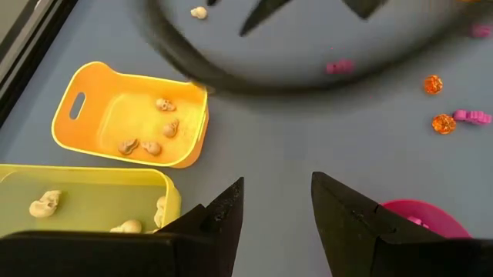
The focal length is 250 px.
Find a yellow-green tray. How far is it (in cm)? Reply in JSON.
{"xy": [154, 181], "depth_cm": 27.2}
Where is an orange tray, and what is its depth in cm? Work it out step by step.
Position in the image: (108, 146)
Edge pixels: (121, 160), (140, 76)
Span in pixels = √((140 − 121)² + (160 − 76)²) = 86 px
True span ≈ 10.5 cm
Depth = focal length × true span / span in pixels = 250 × 10.5 / 86 = 30.5 cm
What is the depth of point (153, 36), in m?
0.359
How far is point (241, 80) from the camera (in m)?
0.332
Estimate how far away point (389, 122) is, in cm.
30.7
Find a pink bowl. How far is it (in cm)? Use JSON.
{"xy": [431, 215], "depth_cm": 24.2}
